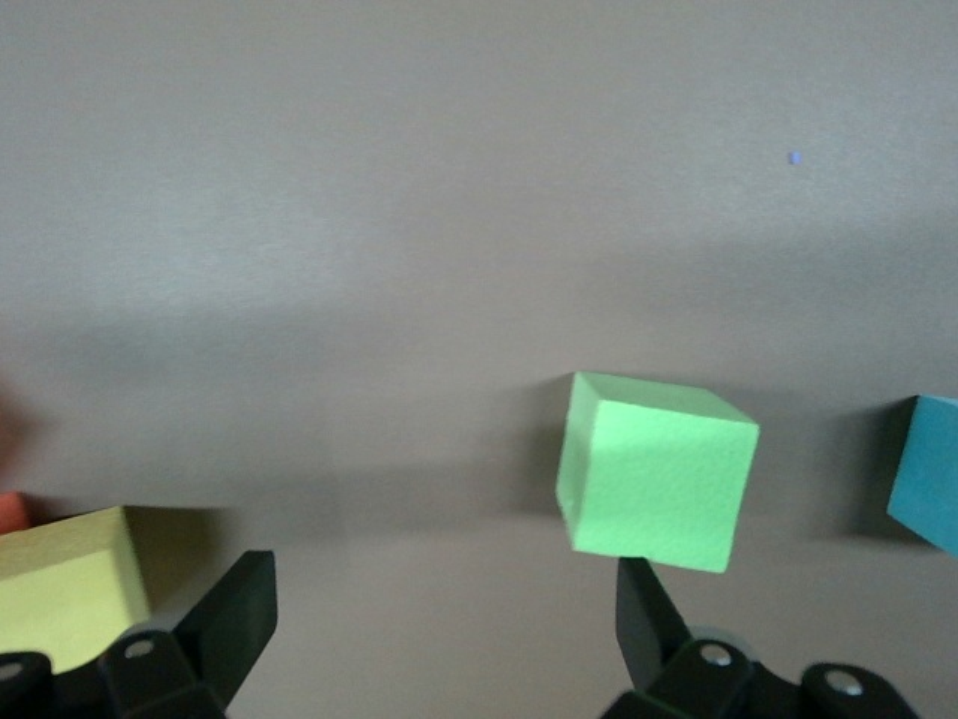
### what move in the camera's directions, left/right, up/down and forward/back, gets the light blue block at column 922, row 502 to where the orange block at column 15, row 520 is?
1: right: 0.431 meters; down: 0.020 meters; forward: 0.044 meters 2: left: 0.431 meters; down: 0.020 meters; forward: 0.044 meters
2

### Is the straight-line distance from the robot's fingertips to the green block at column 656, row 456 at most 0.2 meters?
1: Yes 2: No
1

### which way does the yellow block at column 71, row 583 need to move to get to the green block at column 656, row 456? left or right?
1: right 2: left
1

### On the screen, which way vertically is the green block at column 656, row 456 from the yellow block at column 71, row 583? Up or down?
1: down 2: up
2

